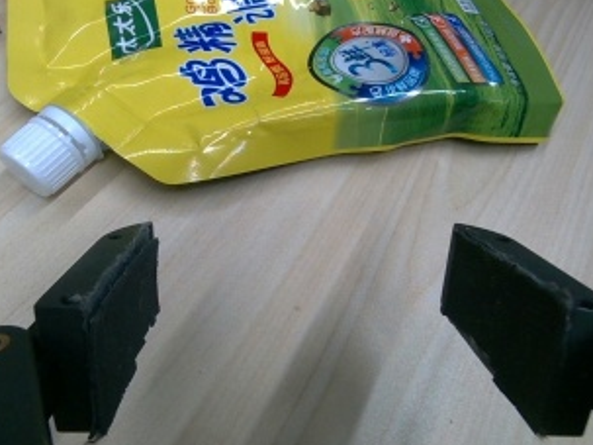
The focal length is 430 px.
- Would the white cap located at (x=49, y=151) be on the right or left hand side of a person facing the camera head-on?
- Right
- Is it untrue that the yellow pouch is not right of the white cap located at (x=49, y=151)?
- Yes
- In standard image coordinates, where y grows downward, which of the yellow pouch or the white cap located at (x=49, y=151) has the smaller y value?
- The yellow pouch
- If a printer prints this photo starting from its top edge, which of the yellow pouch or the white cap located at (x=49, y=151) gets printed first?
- The yellow pouch
